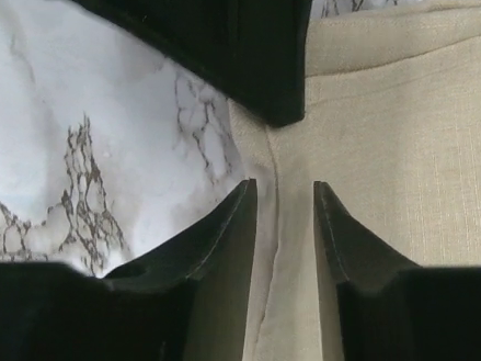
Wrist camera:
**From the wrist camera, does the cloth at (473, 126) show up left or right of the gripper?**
right

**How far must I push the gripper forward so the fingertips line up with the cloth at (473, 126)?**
~48 mm

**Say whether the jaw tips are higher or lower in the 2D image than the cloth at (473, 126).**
lower

